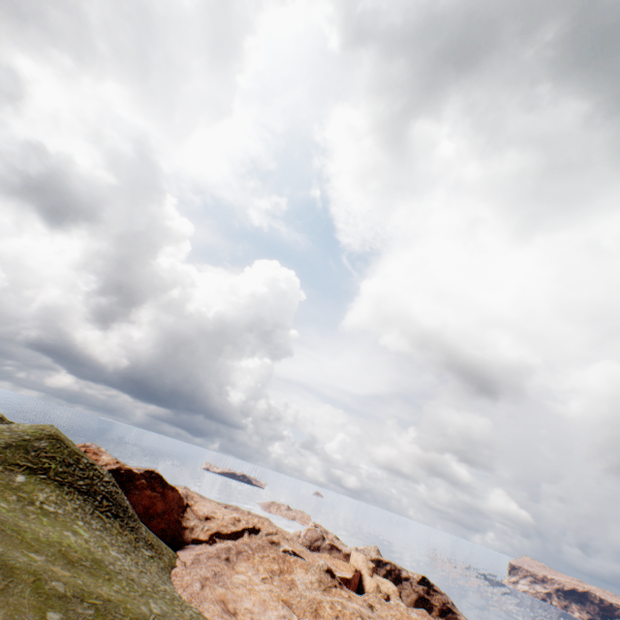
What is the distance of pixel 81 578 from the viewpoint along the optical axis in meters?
19.9

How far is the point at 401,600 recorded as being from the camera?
69.8m

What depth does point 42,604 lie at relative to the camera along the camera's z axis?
1567 centimetres

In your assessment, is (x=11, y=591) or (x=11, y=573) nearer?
(x=11, y=591)

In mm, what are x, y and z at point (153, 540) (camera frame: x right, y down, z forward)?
(-19935, 29316, 39500)

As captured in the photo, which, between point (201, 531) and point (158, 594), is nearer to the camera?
point (158, 594)

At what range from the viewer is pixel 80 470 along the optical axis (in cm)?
3650

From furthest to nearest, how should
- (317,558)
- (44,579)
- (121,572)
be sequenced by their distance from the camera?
(317,558) > (121,572) > (44,579)

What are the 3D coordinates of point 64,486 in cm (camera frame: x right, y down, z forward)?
(-2585, 1861, 3262)

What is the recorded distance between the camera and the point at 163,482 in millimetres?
53938

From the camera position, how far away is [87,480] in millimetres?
36062

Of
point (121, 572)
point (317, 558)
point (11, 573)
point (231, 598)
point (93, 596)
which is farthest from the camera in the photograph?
point (317, 558)

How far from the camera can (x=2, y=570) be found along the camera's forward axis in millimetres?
15930

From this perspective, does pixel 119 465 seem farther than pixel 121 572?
Yes

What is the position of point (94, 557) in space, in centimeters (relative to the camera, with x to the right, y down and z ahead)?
(-1704, 1956, 2450)

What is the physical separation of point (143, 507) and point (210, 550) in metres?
13.0

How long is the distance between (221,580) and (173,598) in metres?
10.3

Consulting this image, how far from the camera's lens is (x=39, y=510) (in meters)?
27.5

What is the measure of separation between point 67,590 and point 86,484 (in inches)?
848

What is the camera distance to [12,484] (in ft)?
93.5

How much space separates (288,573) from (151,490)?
2625 cm

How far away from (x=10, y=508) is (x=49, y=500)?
19.0ft

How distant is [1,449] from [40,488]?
635 cm
